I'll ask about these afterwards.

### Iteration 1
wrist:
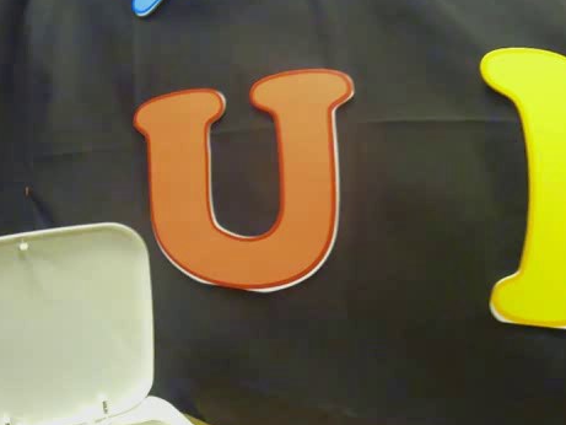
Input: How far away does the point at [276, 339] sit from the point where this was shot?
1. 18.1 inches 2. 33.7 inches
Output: 1
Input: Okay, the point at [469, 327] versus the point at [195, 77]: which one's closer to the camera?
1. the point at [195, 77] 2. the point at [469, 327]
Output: 2
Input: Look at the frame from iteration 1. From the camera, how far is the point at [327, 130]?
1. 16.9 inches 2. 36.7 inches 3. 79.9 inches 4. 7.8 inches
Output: 1

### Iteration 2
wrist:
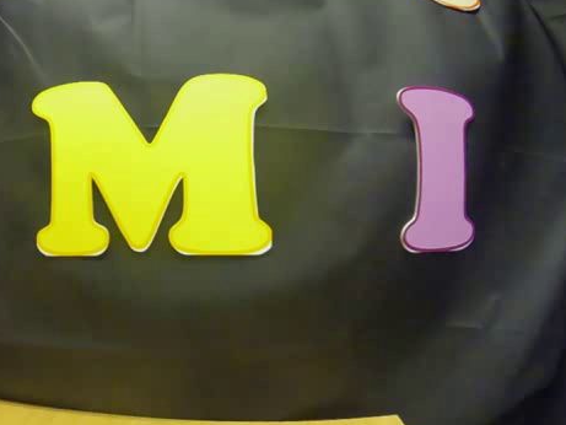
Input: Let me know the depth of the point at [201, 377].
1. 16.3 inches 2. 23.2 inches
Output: 2
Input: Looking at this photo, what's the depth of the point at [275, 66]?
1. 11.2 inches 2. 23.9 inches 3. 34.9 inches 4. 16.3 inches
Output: 2
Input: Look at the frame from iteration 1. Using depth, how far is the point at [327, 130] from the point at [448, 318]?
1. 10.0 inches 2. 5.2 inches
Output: 1
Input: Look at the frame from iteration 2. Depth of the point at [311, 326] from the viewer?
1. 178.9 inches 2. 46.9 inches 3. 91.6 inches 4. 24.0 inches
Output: 4
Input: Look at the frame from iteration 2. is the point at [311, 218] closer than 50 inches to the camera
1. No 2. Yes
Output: 2
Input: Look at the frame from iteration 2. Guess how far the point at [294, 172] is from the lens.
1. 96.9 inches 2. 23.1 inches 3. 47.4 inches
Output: 2
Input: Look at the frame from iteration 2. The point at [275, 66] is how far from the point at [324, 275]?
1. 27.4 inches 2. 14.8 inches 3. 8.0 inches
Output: 2
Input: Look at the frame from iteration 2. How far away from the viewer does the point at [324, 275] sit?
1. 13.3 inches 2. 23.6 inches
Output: 2
